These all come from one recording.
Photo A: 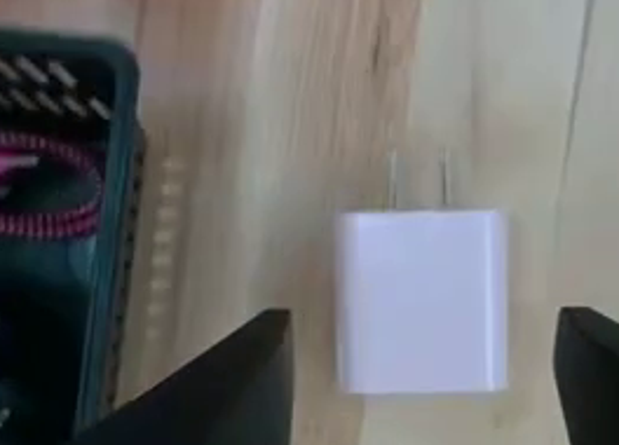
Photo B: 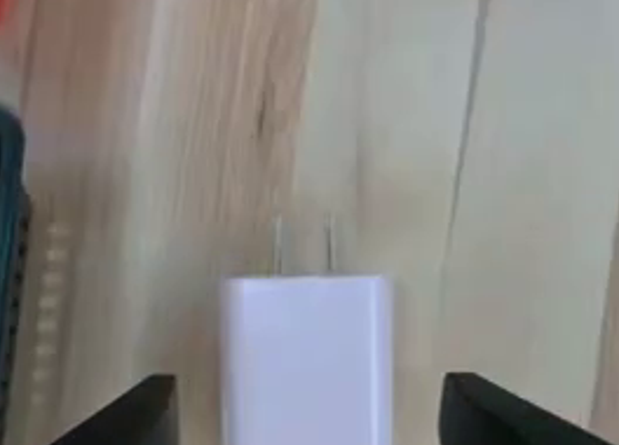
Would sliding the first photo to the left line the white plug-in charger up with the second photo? yes
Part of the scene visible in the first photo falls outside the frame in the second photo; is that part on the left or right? left
